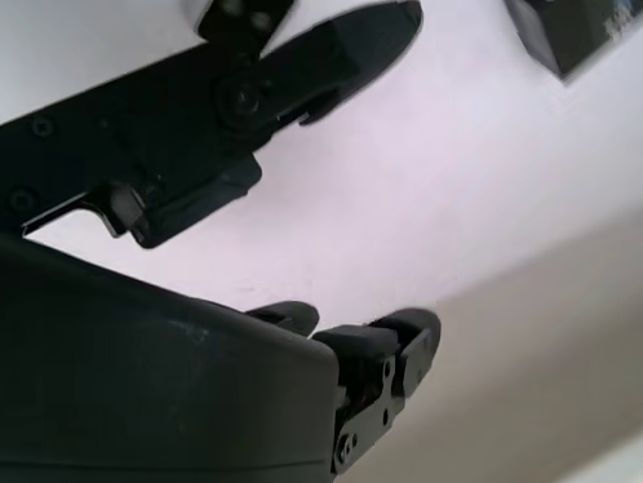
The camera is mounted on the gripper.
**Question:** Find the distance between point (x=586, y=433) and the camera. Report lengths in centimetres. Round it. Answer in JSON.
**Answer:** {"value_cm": 55}

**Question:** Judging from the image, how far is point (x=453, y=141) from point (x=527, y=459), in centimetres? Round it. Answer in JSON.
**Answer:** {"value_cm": 36}

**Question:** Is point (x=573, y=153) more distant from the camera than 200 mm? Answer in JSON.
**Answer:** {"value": true}

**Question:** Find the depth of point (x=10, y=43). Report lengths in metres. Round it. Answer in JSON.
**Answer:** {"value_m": 0.21}

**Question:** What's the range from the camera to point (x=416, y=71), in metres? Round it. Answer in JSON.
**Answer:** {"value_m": 0.33}

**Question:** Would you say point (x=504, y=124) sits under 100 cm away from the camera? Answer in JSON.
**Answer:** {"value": true}

